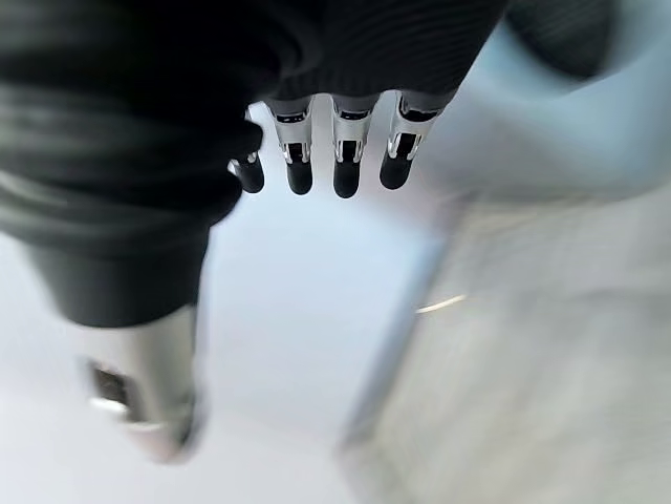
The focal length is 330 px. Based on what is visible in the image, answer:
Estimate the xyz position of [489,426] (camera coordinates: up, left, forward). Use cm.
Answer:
(-39.5, -42.7, 83.0)

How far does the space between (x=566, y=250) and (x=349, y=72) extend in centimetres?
93.1

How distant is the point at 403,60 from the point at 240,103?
0.138ft

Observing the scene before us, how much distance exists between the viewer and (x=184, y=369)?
133mm

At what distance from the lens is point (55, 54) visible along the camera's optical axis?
0.042m

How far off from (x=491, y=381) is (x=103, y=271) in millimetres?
975

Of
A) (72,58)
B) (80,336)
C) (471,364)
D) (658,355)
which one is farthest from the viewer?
(471,364)

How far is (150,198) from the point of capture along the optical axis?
0.194ft

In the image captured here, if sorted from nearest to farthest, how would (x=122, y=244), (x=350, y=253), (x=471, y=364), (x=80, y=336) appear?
(x=122, y=244) < (x=80, y=336) < (x=471, y=364) < (x=350, y=253)

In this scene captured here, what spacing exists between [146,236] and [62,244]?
14 mm

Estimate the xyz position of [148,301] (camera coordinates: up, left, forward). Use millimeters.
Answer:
(-8, 42, 81)

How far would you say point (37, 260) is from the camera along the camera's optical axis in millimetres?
67

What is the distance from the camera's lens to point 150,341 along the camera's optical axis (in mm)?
100

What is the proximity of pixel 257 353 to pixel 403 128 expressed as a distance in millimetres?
1085

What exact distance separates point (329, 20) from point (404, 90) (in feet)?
0.111

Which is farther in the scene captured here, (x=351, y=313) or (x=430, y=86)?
(x=351, y=313)

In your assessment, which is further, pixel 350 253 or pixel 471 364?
pixel 350 253

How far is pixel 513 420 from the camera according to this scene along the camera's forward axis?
789 mm

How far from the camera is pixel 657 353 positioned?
0.607 meters

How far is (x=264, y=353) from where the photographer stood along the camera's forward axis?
44.43 inches

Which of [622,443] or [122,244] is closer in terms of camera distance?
[122,244]

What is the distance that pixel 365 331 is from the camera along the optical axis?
1.189 meters

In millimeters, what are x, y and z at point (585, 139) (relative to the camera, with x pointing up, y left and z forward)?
(239, -495, 612)
